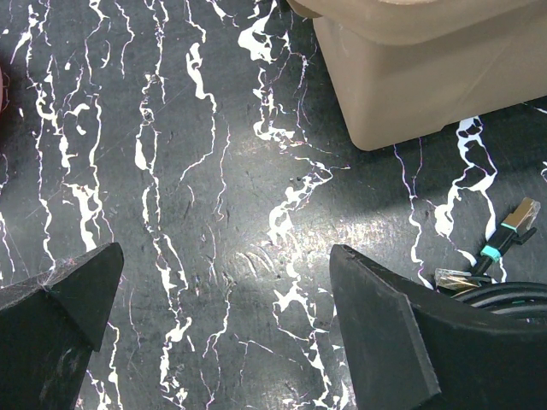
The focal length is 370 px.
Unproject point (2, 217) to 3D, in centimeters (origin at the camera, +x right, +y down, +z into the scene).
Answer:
(-23.3, 1.1, 29.6)

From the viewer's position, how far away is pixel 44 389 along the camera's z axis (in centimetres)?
8.6

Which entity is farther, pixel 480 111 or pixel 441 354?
pixel 480 111

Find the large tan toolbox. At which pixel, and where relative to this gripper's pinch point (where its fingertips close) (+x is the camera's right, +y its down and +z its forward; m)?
[460, 68], offset (0.102, -0.079, 0.022)

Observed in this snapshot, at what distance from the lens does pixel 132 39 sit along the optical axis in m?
0.32

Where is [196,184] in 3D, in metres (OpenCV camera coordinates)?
(-0.059, -0.016, 0.278)

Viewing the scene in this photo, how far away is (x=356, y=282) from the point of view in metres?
0.12

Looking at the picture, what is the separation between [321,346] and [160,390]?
0.380ft

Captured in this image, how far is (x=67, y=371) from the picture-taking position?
97 millimetres

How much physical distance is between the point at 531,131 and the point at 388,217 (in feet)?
0.35

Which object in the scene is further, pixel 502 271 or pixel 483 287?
pixel 502 271

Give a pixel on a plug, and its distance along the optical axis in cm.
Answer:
[510,231], 22.9 cm

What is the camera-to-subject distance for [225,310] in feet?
0.83

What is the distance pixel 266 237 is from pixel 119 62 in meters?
0.20

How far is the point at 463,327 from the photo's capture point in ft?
0.21

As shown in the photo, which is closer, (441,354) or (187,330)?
(441,354)

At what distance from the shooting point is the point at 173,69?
303 mm

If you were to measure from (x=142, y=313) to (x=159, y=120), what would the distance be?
15.2 cm

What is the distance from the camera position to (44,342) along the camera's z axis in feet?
0.28
